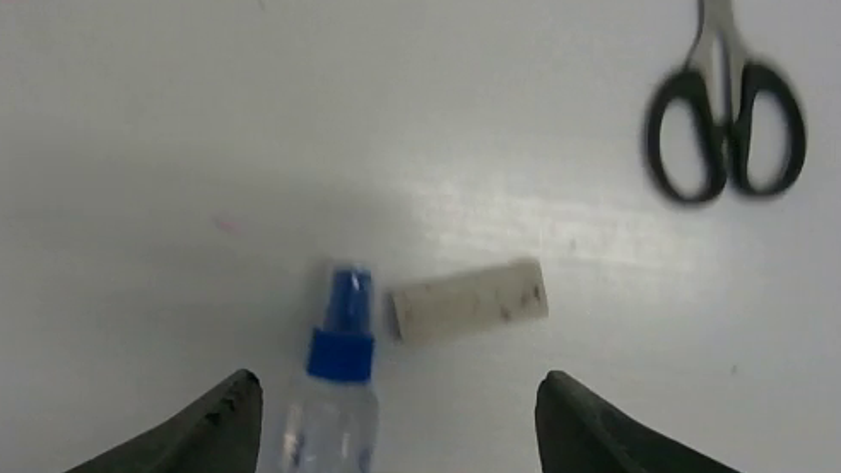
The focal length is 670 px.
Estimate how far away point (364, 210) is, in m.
0.24
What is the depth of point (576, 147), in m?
0.25
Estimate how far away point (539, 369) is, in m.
0.25
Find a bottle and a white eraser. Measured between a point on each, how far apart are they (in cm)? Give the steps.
Bottle: pixel (332, 422), depth ≈ 24.9 cm
White eraser: pixel (476, 301), depth ≈ 23.9 cm
Difference in the image plane ≈ 6.9 cm
Depth difference = 24.9 - 23.9 = 1.0 cm
Straight-line distance = √(difference in the image plane² + depth difference²) = √(6.9² + 1.0²) = 7.0 cm
